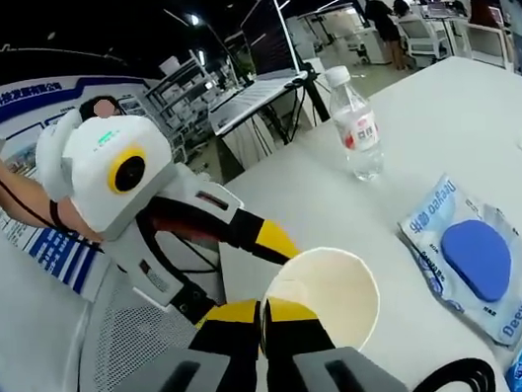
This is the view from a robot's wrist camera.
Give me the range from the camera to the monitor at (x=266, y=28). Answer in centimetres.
42.7
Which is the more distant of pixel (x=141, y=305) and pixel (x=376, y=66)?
pixel (x=376, y=66)
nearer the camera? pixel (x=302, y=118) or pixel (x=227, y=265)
pixel (x=227, y=265)
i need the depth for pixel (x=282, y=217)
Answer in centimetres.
34.4
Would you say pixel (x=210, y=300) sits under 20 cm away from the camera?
Yes
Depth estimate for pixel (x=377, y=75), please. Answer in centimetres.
264.0
